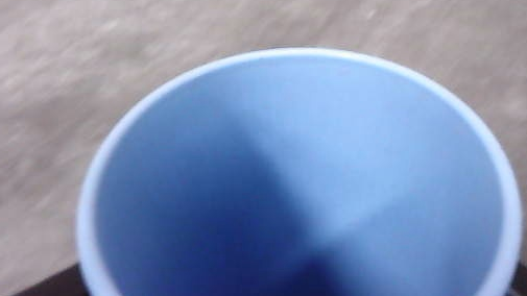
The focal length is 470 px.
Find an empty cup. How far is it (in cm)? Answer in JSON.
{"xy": [302, 196], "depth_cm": 12.7}
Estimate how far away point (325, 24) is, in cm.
35.8
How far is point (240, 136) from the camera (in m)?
0.11
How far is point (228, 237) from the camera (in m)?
0.12
